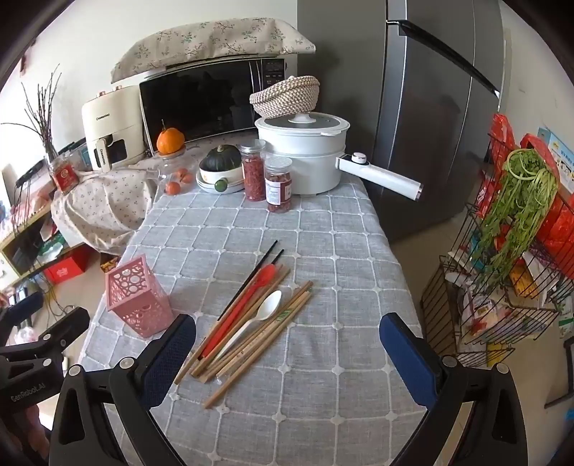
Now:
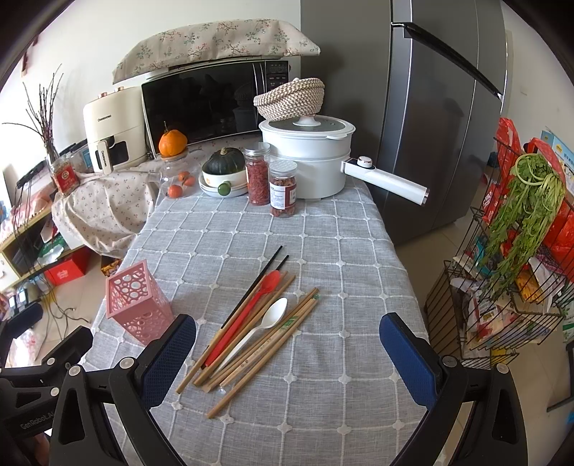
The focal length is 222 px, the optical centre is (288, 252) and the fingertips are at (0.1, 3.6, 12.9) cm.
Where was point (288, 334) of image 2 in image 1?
[283, 325]
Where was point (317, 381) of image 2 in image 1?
[311, 371]
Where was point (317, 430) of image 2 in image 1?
[310, 420]
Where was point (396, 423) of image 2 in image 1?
[389, 414]
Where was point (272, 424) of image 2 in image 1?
[266, 414]
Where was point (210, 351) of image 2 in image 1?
[207, 342]
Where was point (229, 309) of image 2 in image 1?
[225, 302]
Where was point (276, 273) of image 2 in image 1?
[271, 267]
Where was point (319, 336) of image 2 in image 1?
[313, 328]
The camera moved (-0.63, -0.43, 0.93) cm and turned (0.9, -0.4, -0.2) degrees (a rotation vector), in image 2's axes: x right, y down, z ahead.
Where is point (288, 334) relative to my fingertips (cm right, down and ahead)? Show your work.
In image 1: (283, 325)
Lens distortion: small
Corrected for the turn = (283, 325) rotated by (-0.9, 0.4, 0.2) degrees = (284, 329)
Parallax in y = 329 − 334 = -5 px, too small to triangulate
Depth by eye ≈ 29.7 cm
Right of the camera ≈ 0.0 cm
Down from the camera ≈ 11.5 cm
Offset = (right, down, depth) − fingertips = (0.0, 11.5, 29.7) − (0.1, 3.6, 12.9) = (-0.1, 7.9, 16.8) cm
Would closing now pinch that exact spot? no
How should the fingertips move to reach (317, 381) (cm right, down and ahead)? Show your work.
In image 1: (311, 371)
Lens distortion: too large to triangulate
Depth by eye ≈ 24.9 cm
Right of the camera ≈ 3.7 cm
Down from the camera ≈ 16.6 cm
Offset = (right, down, depth) − fingertips = (3.7, 16.6, 24.9) − (0.1, 3.6, 12.9) = (3.6, 13.0, 12.0) cm
Would closing now pinch that exact spot? no
